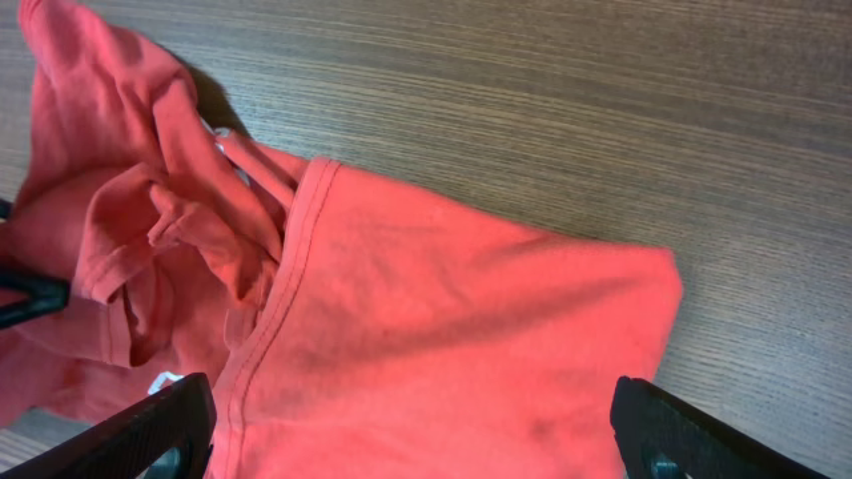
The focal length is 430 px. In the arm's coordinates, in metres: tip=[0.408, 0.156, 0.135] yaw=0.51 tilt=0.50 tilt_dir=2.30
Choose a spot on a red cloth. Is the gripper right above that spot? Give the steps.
Red cloth: pixel (413, 333)
Spot straight below the gripper: (453, 319)
Offset right in the image ≈ -0.023 m
Offset up in the image ≈ -0.008 m
Image right, in the arm's axes = (cos(yaw), sin(yaw)) = (cos(0.51), sin(0.51)) = (0.873, 0.488)
Image up, in the arm's axes = (-sin(yaw), cos(yaw)) = (-0.488, 0.873)
Move = offset right × image right + offset up × image up = -0.023 × (0.873, 0.488) + (-0.008) × (-0.488, 0.873) = (-0.016, -0.018) m
Target = tip + move = (0.408, 0.156) + (-0.016, -0.018) = (0.392, 0.138) m
Distance to move = √((-0.016)² + (-0.018)²) = 0.024 m
Lined up (within 0.02 m)? 0.024 ≥ 0.02, so no
